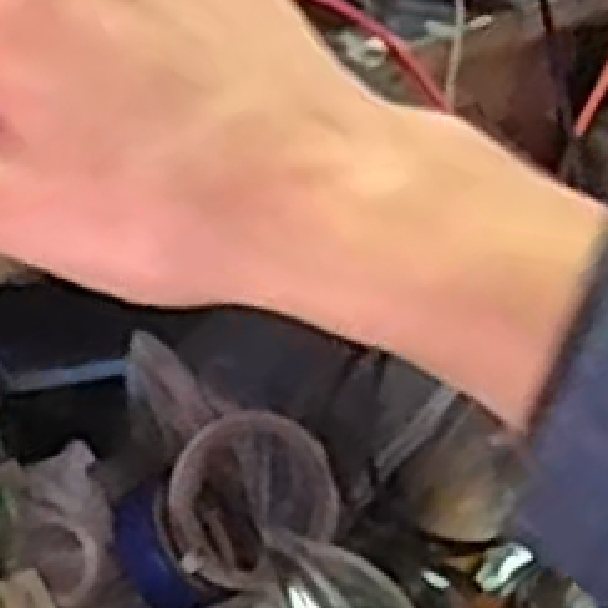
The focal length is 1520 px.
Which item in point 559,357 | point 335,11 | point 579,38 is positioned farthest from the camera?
point 579,38

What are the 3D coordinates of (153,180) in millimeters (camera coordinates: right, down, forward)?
(-31, -25, 312)

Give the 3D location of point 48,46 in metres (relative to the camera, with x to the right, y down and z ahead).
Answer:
(-0.052, -0.052, 0.306)

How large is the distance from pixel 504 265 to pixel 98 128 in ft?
0.287

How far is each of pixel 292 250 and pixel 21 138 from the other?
0.061 metres

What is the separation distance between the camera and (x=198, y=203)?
31.2 cm

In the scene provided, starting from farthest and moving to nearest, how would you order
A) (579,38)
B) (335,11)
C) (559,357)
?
(579,38)
(335,11)
(559,357)

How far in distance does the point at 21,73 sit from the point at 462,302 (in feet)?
0.333

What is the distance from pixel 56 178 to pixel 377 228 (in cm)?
6.8

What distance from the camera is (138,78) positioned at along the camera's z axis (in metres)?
0.309

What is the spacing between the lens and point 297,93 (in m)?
0.320

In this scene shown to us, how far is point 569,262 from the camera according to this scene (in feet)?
1.010

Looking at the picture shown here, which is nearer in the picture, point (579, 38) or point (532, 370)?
point (532, 370)

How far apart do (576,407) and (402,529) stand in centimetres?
22.7

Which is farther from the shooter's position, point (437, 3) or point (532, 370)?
point (437, 3)

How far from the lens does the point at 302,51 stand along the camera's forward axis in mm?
336

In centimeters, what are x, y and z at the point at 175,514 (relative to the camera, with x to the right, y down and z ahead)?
(-4.5, 7.3, 54.5)

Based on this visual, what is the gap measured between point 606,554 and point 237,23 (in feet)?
0.450

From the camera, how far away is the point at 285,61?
1.068 feet

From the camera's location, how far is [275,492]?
564mm

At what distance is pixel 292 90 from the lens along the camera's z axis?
1.050 ft

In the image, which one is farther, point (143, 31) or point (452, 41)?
point (452, 41)

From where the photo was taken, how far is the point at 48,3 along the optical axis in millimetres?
304
